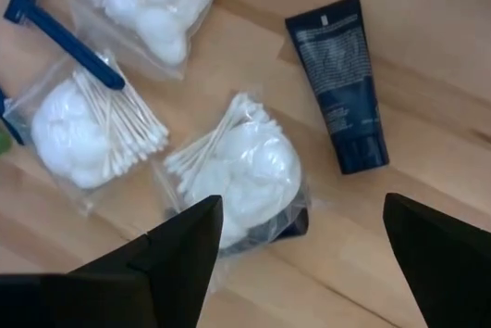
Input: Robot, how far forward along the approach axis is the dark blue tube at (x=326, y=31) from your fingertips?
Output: Along the gripper's pointing direction, the dark blue tube at (x=326, y=31) lies ahead of the fingertips by 0.104 meters.
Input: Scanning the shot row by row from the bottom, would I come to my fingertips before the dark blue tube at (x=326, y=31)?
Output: Yes.
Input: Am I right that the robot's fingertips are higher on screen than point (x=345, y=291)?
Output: Yes.
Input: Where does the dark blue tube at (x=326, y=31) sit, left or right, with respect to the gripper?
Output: To reach the dark blue tube at (x=326, y=31), the hand has to go right.
